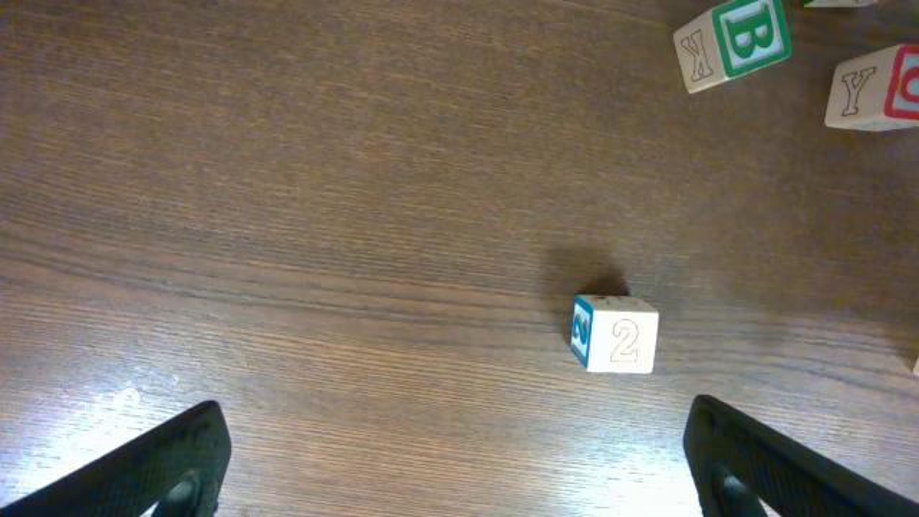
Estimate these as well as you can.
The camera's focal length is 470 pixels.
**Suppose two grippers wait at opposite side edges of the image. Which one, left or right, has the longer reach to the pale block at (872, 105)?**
Left

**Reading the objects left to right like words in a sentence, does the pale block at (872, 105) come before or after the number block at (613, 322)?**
After

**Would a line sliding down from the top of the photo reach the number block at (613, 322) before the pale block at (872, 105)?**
No

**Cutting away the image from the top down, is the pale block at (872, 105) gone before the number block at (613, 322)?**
Yes

